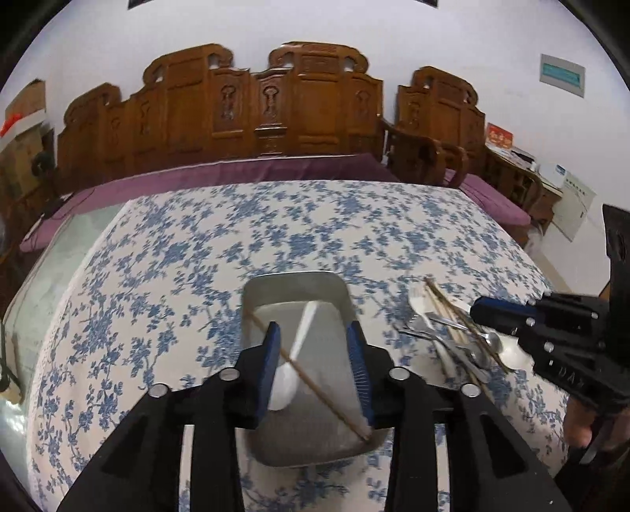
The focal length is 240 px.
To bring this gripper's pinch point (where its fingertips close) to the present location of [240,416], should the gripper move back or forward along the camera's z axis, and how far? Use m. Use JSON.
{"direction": "back", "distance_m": 0.067}

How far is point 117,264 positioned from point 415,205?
688mm

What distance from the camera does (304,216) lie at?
48.5 cm

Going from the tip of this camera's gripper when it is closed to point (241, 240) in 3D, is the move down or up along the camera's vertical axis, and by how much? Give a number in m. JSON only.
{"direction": "up", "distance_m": 0.085}

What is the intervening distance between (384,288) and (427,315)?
0.248ft

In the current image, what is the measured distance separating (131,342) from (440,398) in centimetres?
34.5

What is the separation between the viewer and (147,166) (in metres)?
1.004

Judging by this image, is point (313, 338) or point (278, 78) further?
point (278, 78)

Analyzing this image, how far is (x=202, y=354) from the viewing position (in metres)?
0.253

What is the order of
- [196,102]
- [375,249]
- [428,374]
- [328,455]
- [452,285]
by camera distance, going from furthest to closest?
[196,102] > [375,249] > [452,285] > [428,374] > [328,455]

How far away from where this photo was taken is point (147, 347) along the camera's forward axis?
0.808 feet

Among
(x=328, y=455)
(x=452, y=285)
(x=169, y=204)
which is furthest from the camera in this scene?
(x=169, y=204)

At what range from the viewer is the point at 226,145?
3.456 feet

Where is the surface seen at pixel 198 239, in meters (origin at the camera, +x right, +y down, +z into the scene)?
(-0.215, -0.052, 0.412)

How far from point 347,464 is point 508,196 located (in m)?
1.584

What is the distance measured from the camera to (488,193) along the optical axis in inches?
39.61

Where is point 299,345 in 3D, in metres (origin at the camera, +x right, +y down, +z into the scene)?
(-0.018, 0.090, 0.271)

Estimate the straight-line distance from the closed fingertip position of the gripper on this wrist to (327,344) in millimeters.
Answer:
156

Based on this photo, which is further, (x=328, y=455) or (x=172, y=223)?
(x=172, y=223)

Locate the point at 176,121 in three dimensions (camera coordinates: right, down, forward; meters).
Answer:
(-0.716, -0.759, 0.936)

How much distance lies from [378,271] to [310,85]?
3.645ft

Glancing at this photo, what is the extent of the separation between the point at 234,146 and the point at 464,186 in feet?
3.828

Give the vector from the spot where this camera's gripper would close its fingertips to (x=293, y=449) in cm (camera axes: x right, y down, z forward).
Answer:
(-2.0, 13.8, 5.3)

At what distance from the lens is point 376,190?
0.614m

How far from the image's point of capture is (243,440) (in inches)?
7.36

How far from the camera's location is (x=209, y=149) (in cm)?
104.6

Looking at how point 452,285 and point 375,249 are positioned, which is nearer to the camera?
point 452,285
